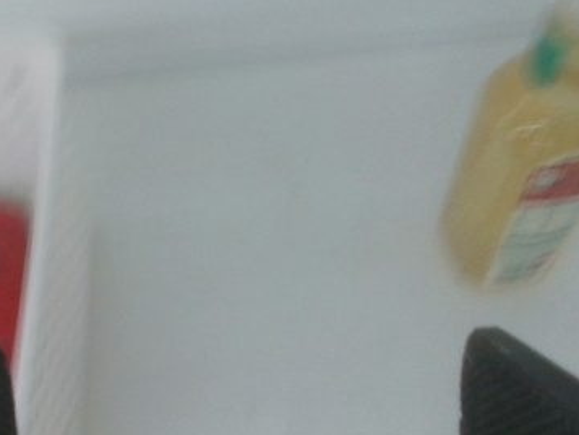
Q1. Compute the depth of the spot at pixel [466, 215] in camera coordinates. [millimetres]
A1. Around 435 millimetres

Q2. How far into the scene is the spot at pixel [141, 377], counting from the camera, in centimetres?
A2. Around 42.7 centimetres

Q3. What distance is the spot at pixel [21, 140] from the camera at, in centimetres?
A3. Around 43.6 centimetres

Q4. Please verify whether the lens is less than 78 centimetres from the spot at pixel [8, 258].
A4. Yes

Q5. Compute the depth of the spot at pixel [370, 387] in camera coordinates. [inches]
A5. Around 16.6 inches

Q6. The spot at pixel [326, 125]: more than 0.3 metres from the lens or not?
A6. Yes

